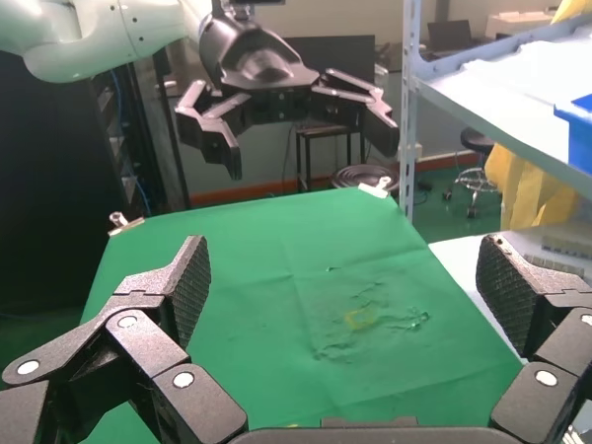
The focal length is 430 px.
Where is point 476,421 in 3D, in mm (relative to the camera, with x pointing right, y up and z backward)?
(207, -230, -480)

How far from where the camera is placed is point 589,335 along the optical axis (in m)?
0.09

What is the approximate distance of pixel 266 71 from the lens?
350 millimetres

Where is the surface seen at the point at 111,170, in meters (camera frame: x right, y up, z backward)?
(-0.745, 0.211, -1.791)

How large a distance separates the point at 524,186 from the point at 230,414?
1.06 meters

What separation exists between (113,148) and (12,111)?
1.208 ft

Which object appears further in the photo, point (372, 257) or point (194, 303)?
point (372, 257)

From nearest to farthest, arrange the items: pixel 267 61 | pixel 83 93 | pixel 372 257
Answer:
1. pixel 267 61
2. pixel 372 257
3. pixel 83 93

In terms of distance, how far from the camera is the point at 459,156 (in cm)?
293.2

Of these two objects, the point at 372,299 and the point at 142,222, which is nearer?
the point at 372,299

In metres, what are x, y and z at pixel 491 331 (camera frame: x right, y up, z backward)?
(0.278, -0.155, -0.592)

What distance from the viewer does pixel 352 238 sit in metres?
0.82

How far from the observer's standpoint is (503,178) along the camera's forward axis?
1.04m

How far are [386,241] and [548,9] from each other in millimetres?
2657

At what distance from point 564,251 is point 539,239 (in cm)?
6.0

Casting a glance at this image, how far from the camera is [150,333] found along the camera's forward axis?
9.9 cm

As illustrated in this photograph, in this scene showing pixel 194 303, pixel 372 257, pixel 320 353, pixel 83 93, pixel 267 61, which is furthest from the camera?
pixel 83 93

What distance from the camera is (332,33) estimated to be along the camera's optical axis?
7.949 ft

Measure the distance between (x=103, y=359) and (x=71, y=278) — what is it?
2.15 meters

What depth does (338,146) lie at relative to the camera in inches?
108.10

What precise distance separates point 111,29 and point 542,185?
36.23 inches

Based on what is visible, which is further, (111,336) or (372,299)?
(372,299)

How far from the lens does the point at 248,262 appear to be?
0.79 meters
